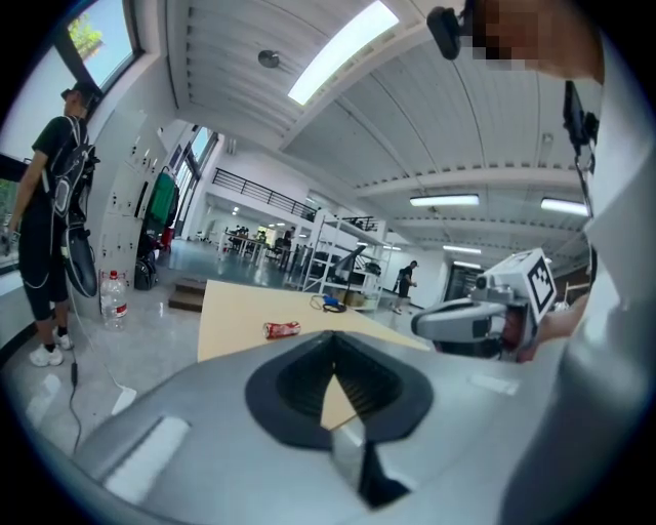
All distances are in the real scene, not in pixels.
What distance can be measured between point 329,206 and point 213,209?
415.9cm

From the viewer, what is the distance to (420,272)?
5.27 m

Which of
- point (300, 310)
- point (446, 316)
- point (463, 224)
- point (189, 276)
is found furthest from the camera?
point (463, 224)

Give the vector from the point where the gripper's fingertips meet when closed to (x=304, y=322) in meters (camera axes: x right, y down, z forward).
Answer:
(-0.126, 0.280, 0.611)

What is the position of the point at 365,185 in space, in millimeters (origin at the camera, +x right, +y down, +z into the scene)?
(740, -1419, 2908)

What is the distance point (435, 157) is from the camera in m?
1.60

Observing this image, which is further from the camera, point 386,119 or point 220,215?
point 220,215

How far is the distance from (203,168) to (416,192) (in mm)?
6232

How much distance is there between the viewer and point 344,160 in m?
2.27

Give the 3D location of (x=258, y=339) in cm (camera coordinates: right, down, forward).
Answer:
(-24.1, 29.2, 46.6)

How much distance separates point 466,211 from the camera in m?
2.54

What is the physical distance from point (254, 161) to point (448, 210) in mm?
6077

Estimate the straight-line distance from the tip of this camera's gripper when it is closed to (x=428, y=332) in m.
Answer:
0.10

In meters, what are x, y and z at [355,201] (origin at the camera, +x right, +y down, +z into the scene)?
(0.580, -1.184, 3.251)

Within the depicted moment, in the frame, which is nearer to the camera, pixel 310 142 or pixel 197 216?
pixel 310 142

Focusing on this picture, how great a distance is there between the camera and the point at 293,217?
520.6 cm

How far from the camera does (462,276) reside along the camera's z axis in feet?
15.38

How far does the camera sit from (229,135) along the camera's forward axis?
1.67 metres

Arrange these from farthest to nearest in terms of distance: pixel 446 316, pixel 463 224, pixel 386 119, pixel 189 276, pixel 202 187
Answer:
pixel 202 187 → pixel 463 224 → pixel 189 276 → pixel 386 119 → pixel 446 316

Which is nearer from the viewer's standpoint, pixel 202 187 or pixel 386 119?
pixel 386 119

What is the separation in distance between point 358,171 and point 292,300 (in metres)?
2.46

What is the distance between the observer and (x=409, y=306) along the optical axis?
551.3 cm

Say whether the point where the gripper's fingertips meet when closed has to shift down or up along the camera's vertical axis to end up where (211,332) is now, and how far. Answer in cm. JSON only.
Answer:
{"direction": "down", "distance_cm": 19.9}

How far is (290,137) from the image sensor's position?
71.67 inches

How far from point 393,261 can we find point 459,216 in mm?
3235

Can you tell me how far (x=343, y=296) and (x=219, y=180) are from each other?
5.46 metres

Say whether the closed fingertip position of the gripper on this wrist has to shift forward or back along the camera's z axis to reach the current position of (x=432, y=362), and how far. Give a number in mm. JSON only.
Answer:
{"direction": "back", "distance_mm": 59}
